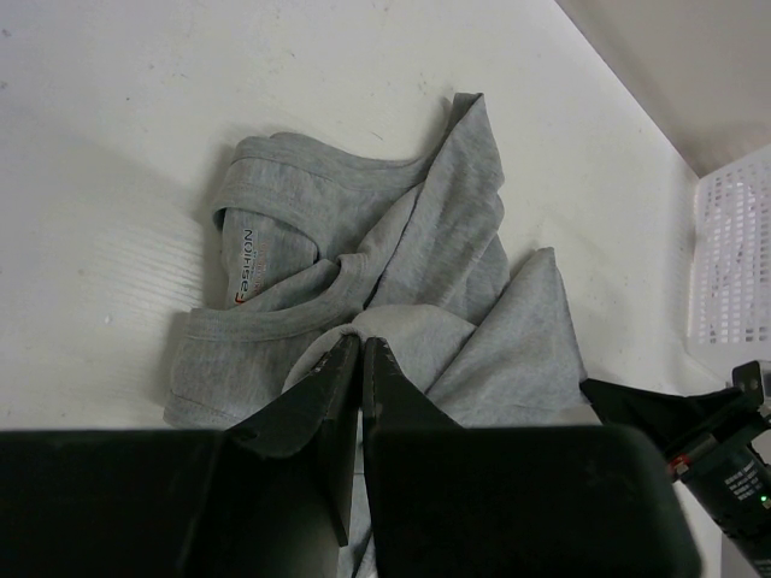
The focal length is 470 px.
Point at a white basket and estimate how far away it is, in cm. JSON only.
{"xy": [729, 324], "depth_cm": 58.4}
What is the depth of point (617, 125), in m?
0.552
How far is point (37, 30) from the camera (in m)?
0.215
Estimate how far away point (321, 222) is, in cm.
29.2
